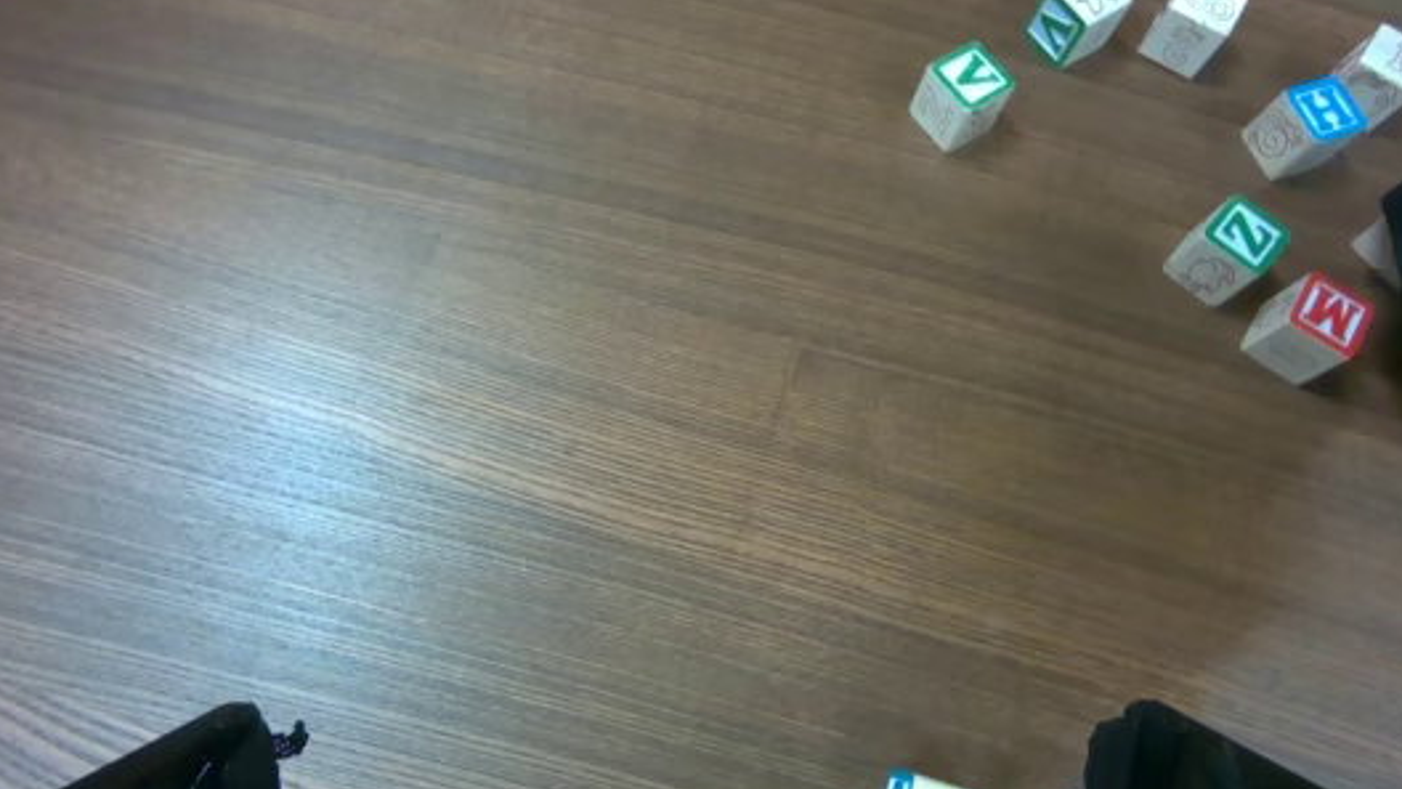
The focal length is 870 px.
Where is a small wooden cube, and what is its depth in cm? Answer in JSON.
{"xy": [965, 91], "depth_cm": 38.3}
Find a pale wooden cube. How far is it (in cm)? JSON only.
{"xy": [1307, 336], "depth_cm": 35.6}
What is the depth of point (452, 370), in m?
0.356
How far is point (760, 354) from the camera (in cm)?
36.7
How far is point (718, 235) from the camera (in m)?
0.384
